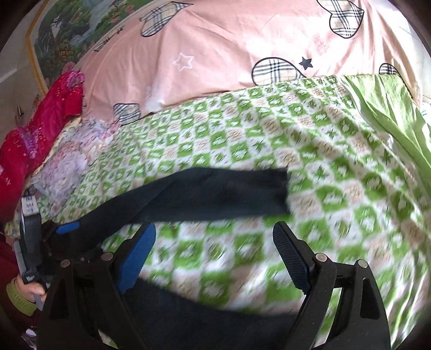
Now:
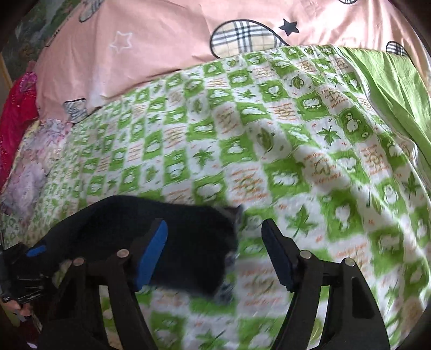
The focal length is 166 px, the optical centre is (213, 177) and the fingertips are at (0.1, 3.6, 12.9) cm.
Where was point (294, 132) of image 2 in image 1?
[311, 131]
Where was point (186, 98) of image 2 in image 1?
[240, 112]
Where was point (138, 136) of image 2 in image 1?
[203, 134]
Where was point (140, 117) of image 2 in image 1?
[203, 122]
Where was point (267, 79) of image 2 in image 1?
[292, 102]
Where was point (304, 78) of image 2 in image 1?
[316, 101]
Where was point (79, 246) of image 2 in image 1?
[150, 208]
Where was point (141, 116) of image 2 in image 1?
[204, 121]
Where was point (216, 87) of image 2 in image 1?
[260, 106]
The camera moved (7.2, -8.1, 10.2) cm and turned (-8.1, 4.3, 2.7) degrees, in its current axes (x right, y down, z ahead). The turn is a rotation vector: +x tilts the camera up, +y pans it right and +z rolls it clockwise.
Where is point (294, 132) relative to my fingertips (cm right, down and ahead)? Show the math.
Same point in image 1: (311, 131)
Lens distortion: too large to triangulate
Depth by eye ≈ 15.5 cm
Right of the camera ≈ 8.4 cm
Down from the camera ≈ -4.8 cm
From the fingertips = (right, down, depth) - fingertips = (8.4, -4.8, 15.5) - (0.1, 3.6, 12.9) = (8.3, -8.4, 2.6) cm
If I closed now, would that point be between the fingertips? no
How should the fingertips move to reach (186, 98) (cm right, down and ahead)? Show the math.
Same point in image 1: (240, 112)
Lens distortion: too large to triangulate
Depth by eye ≈ 24.7 cm
Right of the camera ≈ -4.4 cm
Down from the camera ≈ -12.9 cm
From the fingertips = (right, down, depth) - fingertips = (-4.4, -12.9, 24.7) - (0.1, 3.6, 12.9) = (-4.5, -16.5, 11.8) cm
If I closed now, would that point be between the fingertips? no
